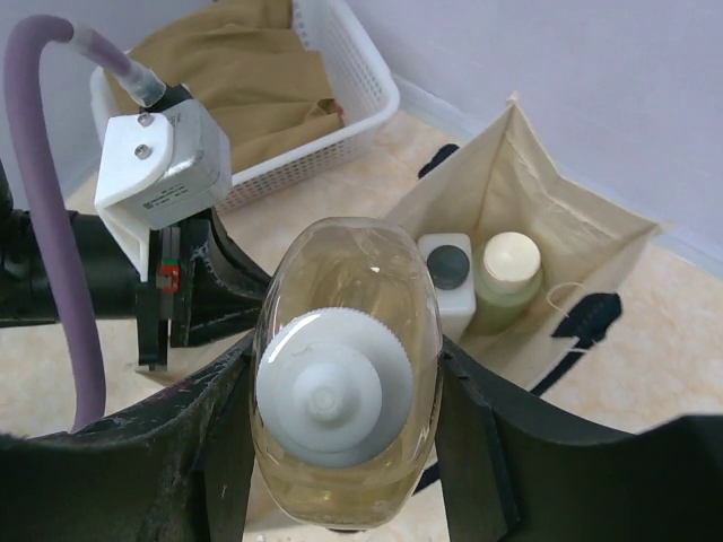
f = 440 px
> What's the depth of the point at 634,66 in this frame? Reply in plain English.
Approximately 421mm.
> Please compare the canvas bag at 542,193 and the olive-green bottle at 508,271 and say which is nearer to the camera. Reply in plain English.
That would be the canvas bag.
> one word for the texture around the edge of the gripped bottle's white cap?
Ridged
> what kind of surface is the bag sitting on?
It's on a pale beige, mottled surface that looks like marble.
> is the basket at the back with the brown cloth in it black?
No, the basket is white.
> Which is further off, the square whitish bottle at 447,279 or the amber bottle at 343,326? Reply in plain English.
The square whitish bottle is deeper.
